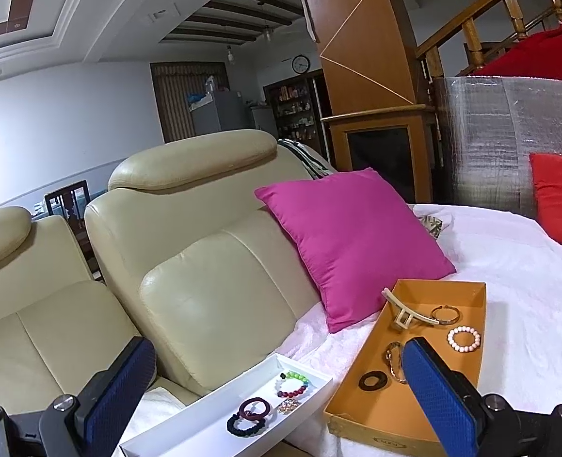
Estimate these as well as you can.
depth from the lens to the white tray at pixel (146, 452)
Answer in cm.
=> approx. 32.5 cm
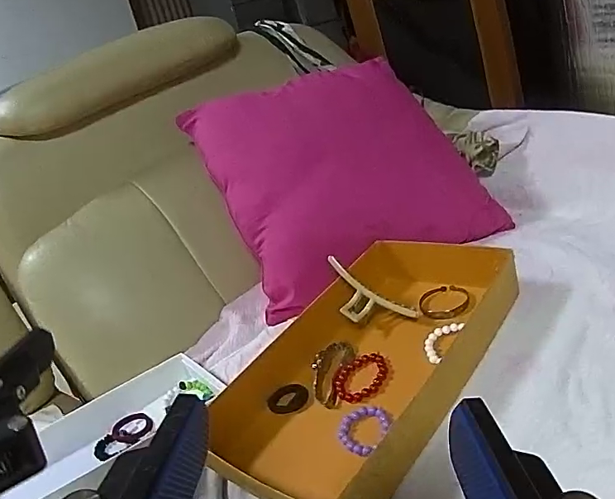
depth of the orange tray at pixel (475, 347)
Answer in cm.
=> approx. 48.7 cm
